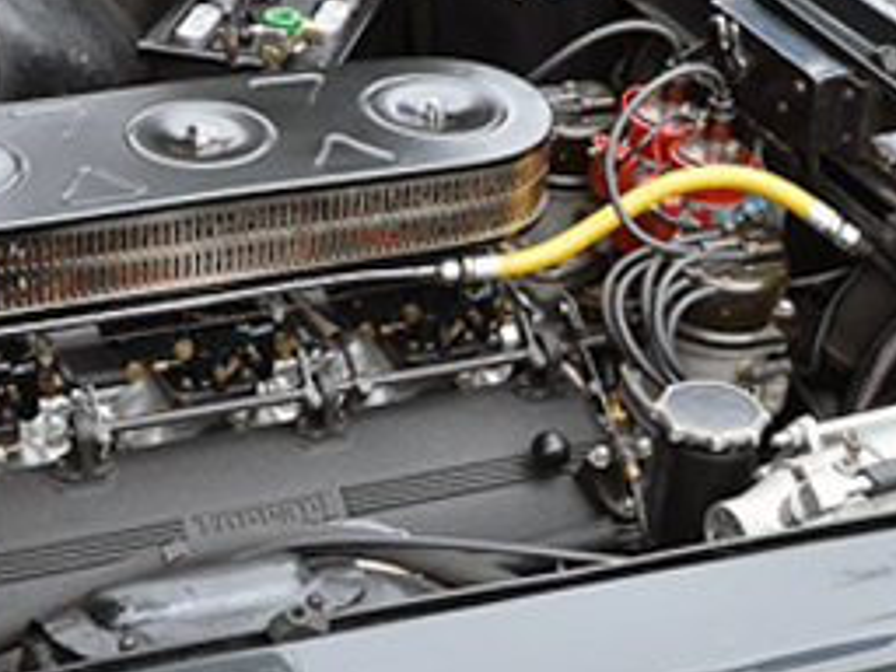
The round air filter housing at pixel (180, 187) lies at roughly 203 cm from the camera.
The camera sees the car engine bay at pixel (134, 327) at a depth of 211 cm.
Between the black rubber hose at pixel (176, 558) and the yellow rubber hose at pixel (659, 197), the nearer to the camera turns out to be the black rubber hose.
